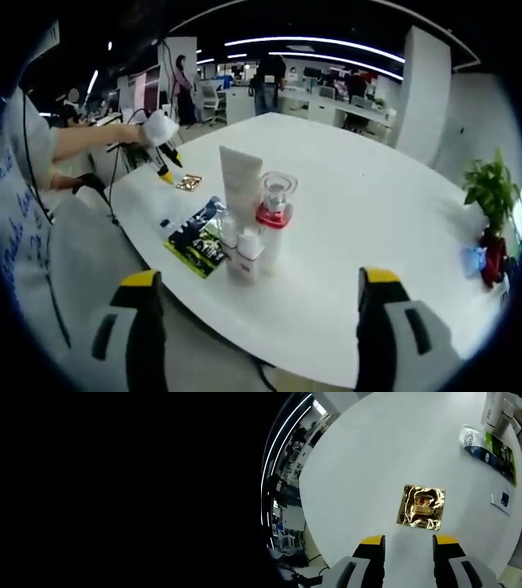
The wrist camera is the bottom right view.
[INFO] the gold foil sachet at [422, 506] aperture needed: 6.3 centimeters
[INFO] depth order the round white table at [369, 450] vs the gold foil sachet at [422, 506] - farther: The round white table
